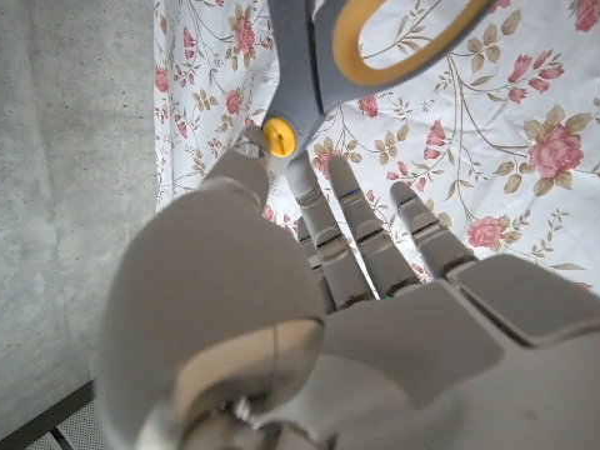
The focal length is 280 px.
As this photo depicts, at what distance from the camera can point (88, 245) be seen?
3.088ft

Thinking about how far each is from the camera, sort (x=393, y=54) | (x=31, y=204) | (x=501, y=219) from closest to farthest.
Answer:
(x=501, y=219)
(x=393, y=54)
(x=31, y=204)

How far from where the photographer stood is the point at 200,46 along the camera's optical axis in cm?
66.2

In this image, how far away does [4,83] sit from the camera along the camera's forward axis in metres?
0.657

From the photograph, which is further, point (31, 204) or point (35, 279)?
point (35, 279)

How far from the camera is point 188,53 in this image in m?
0.684

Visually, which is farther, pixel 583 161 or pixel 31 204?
pixel 31 204

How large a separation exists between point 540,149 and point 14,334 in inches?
53.05

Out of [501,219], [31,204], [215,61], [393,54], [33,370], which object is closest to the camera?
[501,219]

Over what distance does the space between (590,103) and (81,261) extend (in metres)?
1.255

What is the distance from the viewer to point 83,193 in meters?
0.866

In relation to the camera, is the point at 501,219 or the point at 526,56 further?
the point at 501,219

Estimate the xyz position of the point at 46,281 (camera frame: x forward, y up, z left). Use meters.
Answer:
(0.896, -0.160, 0.763)

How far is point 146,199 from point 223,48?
0.610m

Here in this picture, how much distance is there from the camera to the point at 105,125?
83.6cm

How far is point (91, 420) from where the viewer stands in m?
1.117

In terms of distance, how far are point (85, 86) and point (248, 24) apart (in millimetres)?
484

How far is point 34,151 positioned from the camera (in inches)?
29.27

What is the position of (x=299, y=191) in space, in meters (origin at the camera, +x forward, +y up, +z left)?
(0.143, 0.015, 0.000)

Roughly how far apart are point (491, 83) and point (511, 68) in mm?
25

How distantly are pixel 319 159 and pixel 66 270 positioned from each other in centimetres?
89.0

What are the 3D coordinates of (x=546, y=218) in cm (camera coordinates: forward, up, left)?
(37.0, 0.9, -34.7)

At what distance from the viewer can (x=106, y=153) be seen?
0.868m
